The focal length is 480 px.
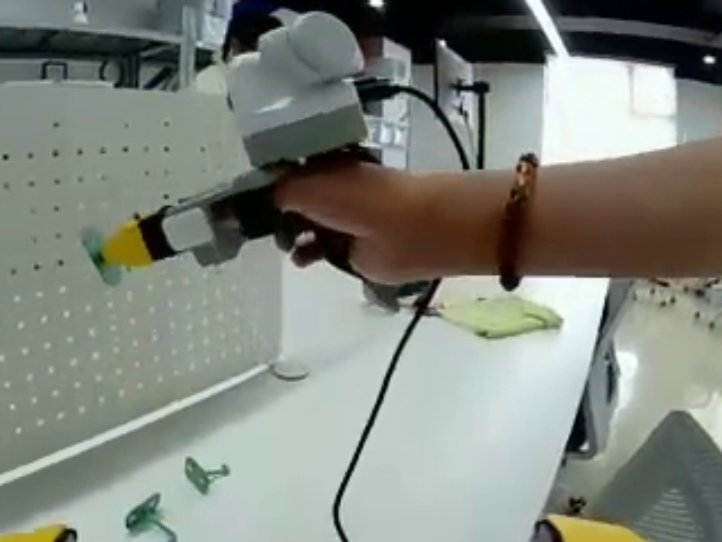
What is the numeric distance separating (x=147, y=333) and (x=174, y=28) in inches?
114.91

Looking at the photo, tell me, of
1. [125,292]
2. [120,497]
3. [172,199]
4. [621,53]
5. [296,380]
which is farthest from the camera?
[621,53]

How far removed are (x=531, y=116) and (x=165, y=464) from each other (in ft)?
19.249

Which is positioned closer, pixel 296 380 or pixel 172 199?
pixel 172 199

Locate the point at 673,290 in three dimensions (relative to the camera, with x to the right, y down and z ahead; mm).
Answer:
(3543, 141, 4542)

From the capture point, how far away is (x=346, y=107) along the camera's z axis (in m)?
0.230

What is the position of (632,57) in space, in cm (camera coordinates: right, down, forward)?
(328.9, -254.5, 459.7)

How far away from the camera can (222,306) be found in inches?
22.65

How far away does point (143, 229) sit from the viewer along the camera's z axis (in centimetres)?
25.5

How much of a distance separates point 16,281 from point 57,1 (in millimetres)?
2973

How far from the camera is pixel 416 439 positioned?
0.511 meters

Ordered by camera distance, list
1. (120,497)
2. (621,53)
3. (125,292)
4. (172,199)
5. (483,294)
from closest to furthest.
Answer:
(120,497) → (125,292) → (172,199) → (483,294) → (621,53)

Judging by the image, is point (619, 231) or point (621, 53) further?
point (621, 53)

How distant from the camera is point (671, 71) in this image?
4.462 meters

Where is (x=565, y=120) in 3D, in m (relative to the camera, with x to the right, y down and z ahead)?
(2.495, -1.818, 5.207)

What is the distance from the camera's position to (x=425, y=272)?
245mm

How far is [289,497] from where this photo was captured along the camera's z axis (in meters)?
0.397

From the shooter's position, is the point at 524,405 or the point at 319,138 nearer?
the point at 319,138

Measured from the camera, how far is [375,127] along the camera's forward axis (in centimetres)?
445.0

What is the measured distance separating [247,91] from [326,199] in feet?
0.232

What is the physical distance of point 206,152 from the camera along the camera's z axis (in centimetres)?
51.8

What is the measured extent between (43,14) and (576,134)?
17.741ft

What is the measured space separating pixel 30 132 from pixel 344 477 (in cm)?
43.4
